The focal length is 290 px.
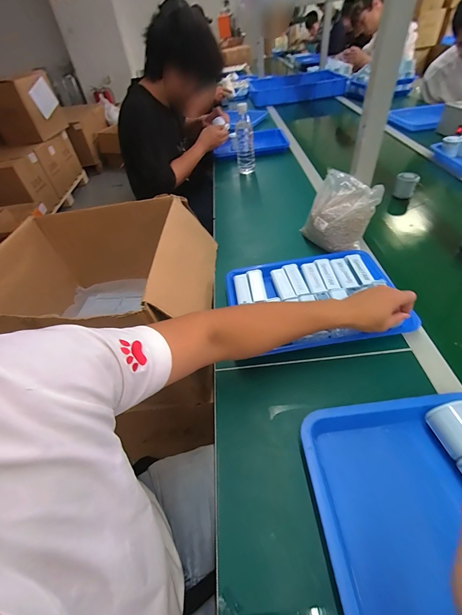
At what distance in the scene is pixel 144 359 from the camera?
0.301 metres

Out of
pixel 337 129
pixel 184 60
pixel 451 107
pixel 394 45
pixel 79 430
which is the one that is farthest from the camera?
pixel 337 129

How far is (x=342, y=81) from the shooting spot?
1864 millimetres

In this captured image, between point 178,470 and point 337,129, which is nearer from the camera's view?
point 178,470

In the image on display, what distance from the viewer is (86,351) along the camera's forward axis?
252 millimetres

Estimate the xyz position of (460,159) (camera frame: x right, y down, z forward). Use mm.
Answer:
(815, -525, 1011)

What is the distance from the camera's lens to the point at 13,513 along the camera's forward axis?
0.575 feet

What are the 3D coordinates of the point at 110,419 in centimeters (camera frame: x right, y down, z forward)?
(-11.0, 10.2, 25.9)

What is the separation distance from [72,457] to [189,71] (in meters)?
1.335

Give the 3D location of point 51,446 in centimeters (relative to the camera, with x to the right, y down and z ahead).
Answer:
(-12.7, 9.8, 20.1)

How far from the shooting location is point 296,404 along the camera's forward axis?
0.459 m

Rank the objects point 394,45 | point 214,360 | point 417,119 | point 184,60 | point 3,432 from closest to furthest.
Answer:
point 3,432 → point 214,360 → point 394,45 → point 184,60 → point 417,119

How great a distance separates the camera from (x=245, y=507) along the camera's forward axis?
0.375m

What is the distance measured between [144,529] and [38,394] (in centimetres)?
19.8

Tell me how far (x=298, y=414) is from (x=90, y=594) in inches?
12.51

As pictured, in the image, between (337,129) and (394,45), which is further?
(337,129)

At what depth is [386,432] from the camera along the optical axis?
0.408 metres

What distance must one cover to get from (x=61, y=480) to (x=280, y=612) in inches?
11.06

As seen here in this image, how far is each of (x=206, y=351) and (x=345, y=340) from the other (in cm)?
25.9

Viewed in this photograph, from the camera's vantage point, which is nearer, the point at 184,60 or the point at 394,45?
the point at 394,45

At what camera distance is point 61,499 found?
0.667 feet

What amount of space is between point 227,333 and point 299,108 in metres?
2.160

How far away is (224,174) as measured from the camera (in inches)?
45.41
